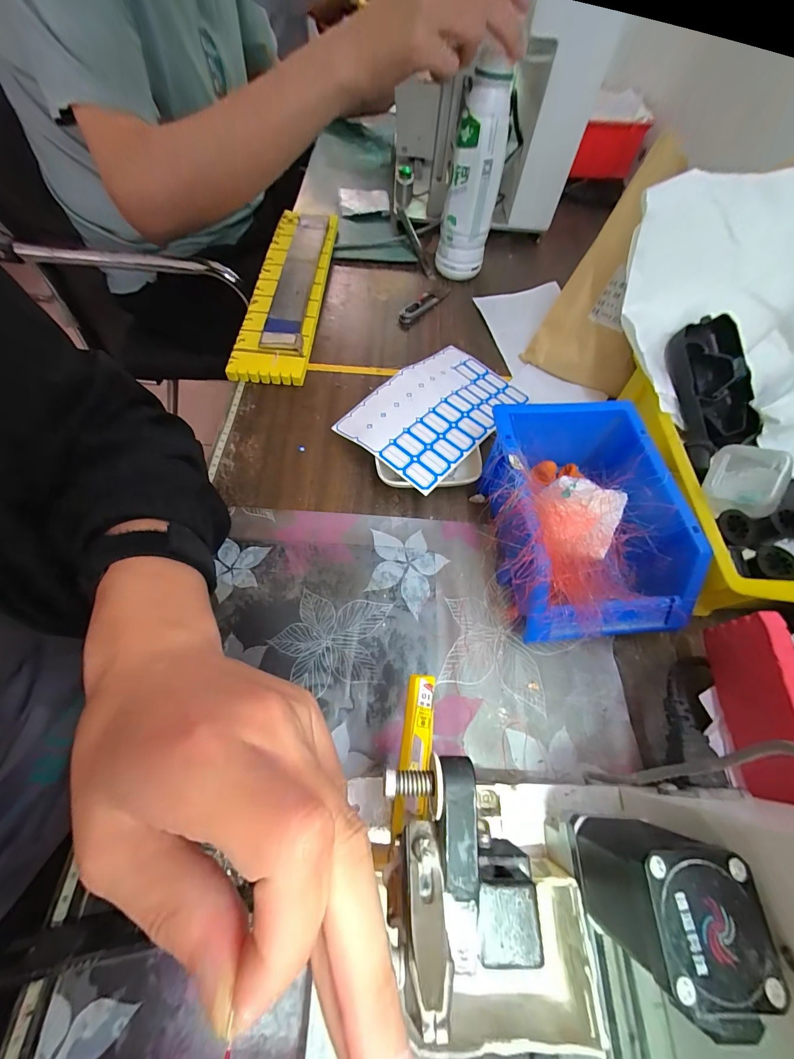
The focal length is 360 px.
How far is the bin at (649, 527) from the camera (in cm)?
28.7
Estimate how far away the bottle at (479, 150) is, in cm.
45.4
